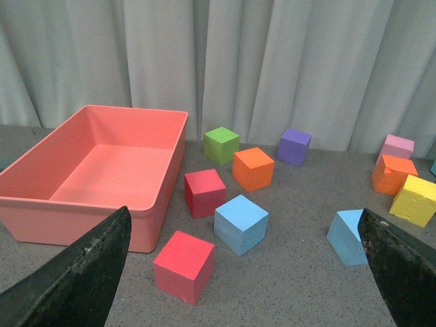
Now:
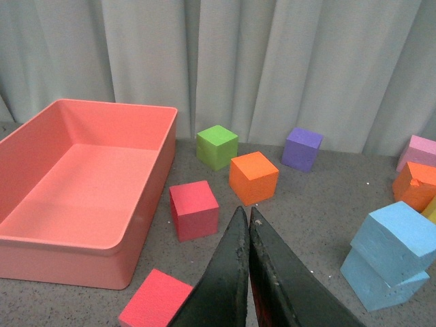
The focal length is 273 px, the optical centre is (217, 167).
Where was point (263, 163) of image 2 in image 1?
[261, 156]
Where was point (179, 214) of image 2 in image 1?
[194, 193]
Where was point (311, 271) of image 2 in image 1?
[302, 240]
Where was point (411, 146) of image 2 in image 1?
[386, 142]
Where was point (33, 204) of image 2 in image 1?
[68, 191]
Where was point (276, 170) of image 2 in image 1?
[273, 161]
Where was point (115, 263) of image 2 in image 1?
[147, 226]
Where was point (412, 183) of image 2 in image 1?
[385, 171]
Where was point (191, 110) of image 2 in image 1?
[198, 115]
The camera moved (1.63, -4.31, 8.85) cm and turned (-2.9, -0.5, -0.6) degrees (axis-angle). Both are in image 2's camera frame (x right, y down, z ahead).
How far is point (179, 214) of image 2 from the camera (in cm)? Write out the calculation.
In image 1: (194, 193)
Lens distortion: small
Without the rotation = (194, 193) rotated by (2.9, 0.5, 0.6) degrees = (196, 179)
Disparity in y = 179 - 214 = -35 px
Pixels from centre = 179 - 167 = 12 px
Depth = (focal length * move down - pixels from centre * move ahead) / disparity = (273 * (-4.31) - 12 * 8.85) / (-35) = (-1176.63 - 106.2) / (-35) = -1282.83 / (-35) = 36.7 cm
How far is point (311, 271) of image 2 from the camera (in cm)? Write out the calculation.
In image 1: (302, 240)
Lens distortion: small
Without the rotation = (302, 240) rotated by (2.9, 0.5, 0.6) degrees = (303, 226)
Disparity in y = 226 - 271 = -45 px
Pixels from centre = 226 - 167 = 59 px
Depth = (focal length * move down - pixels from centre * move ahead) / disparity = (273 * (-4.31) - 59 * 8.85) / (-45) = (-1176.63 - 522.15) / (-45) = -1698.78 / (-45) = 37.8 cm
